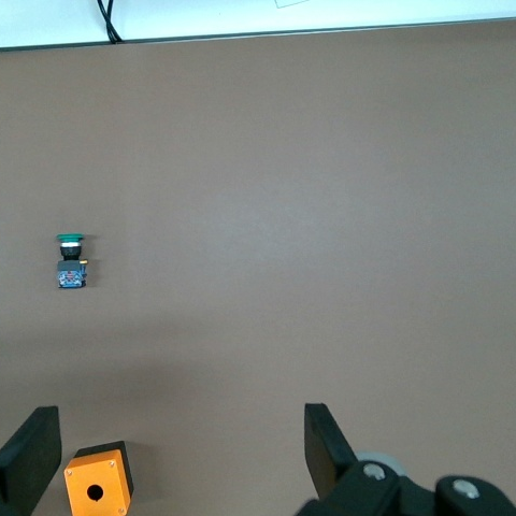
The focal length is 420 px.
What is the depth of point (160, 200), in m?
0.62
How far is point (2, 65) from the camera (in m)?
0.63
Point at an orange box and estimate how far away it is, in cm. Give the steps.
Pixel: (98, 481)
Opposite edges: (67, 489), (130, 476)
Apparent size = sqrt((130 - 67)^2 + (489 - 476)^2) = 64 px
Physical size ≈ 8.6 cm
Distance = focal length * physical size / apparent size = 420 * 8.6 / 64 = 56.4 cm
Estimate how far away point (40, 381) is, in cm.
62.1
